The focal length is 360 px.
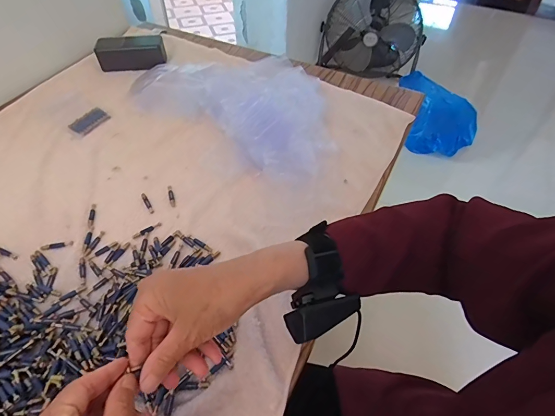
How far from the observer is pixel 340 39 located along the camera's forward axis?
6.620 feet

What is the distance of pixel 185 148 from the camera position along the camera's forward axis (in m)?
0.584

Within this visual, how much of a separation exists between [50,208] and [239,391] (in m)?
0.361

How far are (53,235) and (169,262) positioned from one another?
165 millimetres

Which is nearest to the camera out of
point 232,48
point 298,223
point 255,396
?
point 255,396

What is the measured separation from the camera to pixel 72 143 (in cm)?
58.7

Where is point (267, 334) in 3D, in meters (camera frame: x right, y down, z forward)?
(-0.011, 0.138, 0.390)

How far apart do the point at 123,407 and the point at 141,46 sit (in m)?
0.666

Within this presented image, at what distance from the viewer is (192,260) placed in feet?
1.469

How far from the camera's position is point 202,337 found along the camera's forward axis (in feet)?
0.905

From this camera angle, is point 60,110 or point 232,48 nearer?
point 60,110

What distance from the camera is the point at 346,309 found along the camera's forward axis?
1.076 ft

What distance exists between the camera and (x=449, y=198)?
0.348m

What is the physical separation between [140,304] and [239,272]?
0.079 m

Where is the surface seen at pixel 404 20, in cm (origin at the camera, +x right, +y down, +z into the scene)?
(62.3, -92.3, 174.8)

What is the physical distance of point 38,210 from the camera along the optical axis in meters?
0.495

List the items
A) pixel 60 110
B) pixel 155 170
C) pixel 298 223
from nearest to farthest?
pixel 298 223 < pixel 155 170 < pixel 60 110

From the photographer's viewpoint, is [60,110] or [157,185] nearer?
[157,185]

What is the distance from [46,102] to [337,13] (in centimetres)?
173.4

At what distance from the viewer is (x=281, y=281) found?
28.5 cm

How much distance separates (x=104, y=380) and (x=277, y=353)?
175 mm

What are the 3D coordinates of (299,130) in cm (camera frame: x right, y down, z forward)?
(3.4, -12.0, 55.0)

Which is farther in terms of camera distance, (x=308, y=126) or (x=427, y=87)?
(x=427, y=87)
